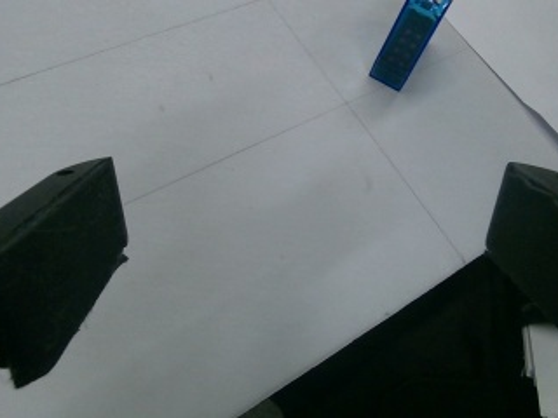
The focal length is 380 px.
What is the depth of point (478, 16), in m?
0.25
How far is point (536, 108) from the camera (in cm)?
22.8
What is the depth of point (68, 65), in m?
0.20
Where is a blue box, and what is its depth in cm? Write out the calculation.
Position in the image: (403, 39)
Edges: (392, 28), (424, 46)
Size in pixels = sqrt((424 - 392)^2 + (46 - 28)^2) = 37 px
Real size ≈ 1.9 cm
Distance = focal length * real size / size in pixels = 380 * 1.9 / 37 = 19.5 cm
